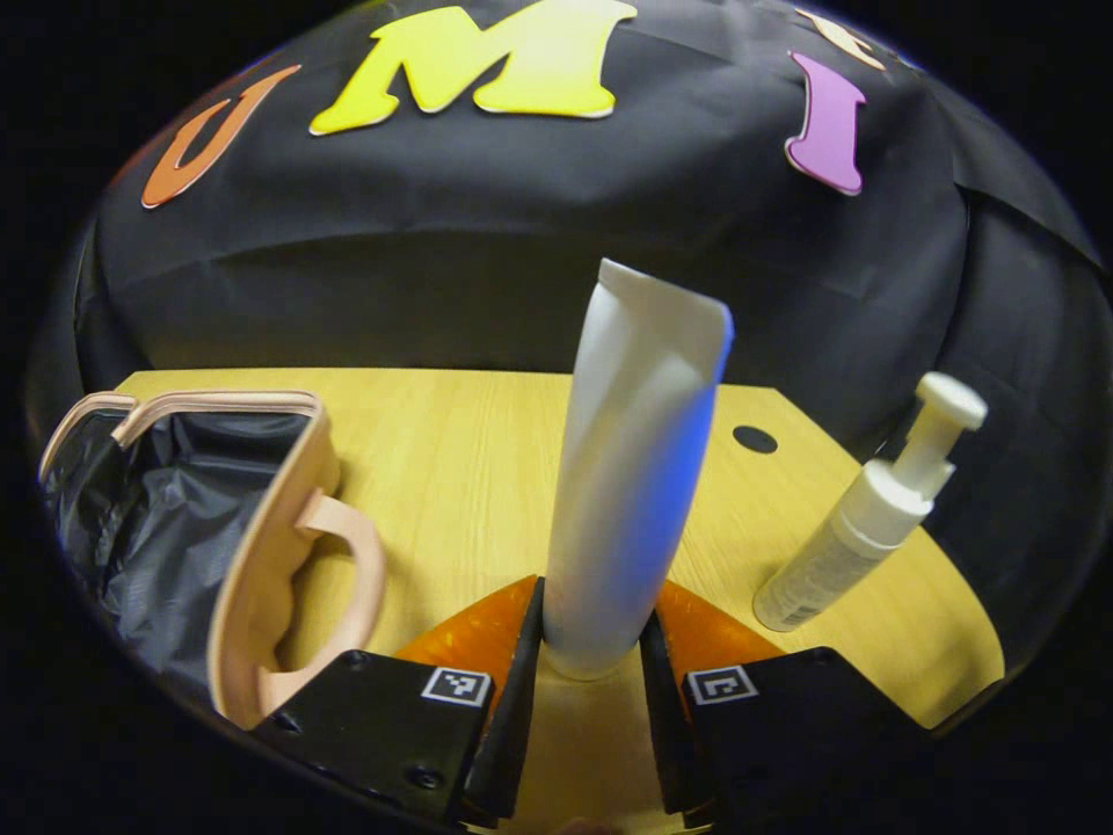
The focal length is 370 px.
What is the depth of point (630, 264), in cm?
35.7
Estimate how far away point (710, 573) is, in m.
0.20
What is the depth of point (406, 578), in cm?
16.9
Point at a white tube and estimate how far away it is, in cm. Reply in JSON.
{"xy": [660, 328], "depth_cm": 6.3}
